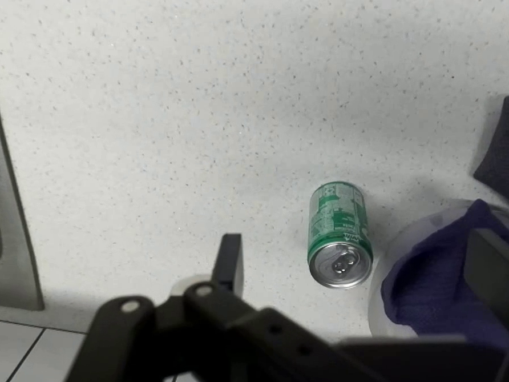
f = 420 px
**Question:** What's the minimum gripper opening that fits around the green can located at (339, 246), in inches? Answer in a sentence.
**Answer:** It measures about 2.0 inches.

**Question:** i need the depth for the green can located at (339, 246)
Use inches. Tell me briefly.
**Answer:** Estimated at 13.7 inches.

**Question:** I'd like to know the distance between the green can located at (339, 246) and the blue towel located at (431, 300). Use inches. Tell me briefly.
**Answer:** About 4.5 inches, straight-line.

